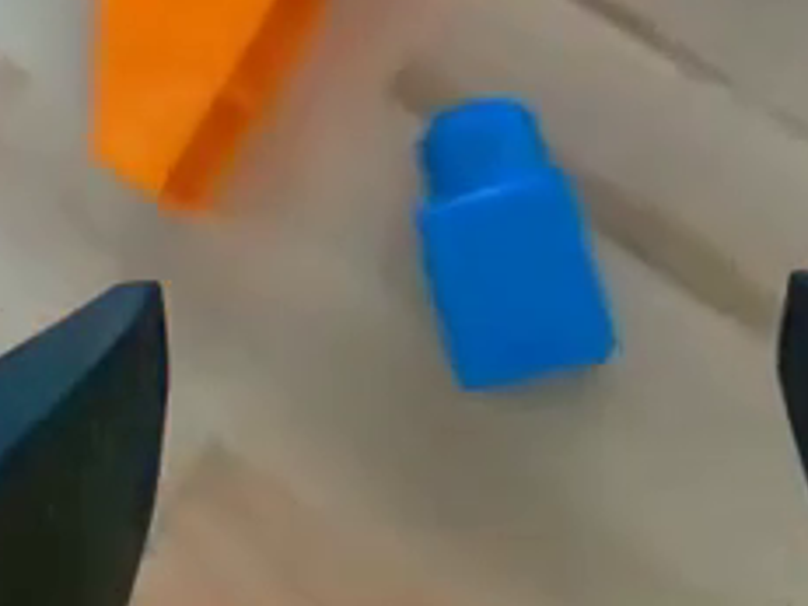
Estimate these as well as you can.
### Dragging the mouse pointer from the orange block at pixel (x=194, y=43) to the blue block at pixel (x=508, y=246) in this image, which way would it move, right or left?
(A) right
(B) left
A

### Scanning the photo bottom row first and moving up, which gets encountered earlier, the orange block at pixel (x=194, y=43) or the blue block at pixel (x=508, y=246)?
(A) the blue block
(B) the orange block
A

### If this shot were displayed unmirrored, unlike a selfie preview, is the orange block at pixel (x=194, y=43) on the left or right of the blue block at pixel (x=508, y=246)?
(A) left
(B) right
A

